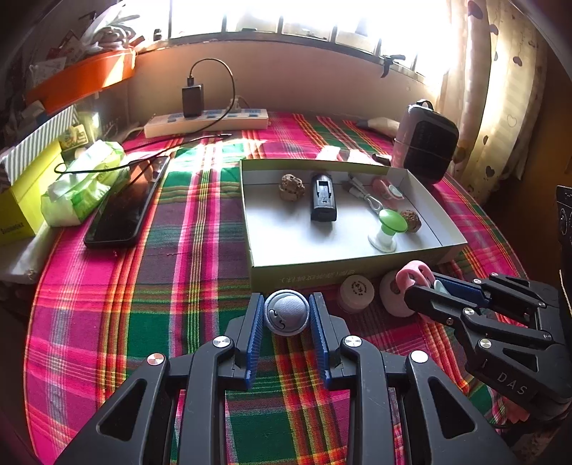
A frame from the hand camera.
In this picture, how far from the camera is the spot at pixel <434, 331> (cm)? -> 15.7 cm.
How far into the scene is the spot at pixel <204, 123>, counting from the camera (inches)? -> 14.0 in.
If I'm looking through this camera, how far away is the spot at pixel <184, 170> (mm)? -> 266 mm.
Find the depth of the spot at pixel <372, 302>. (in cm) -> 17.3 cm.
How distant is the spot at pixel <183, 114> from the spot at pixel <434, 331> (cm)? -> 51.7 cm.
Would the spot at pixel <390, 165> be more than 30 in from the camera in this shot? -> No.
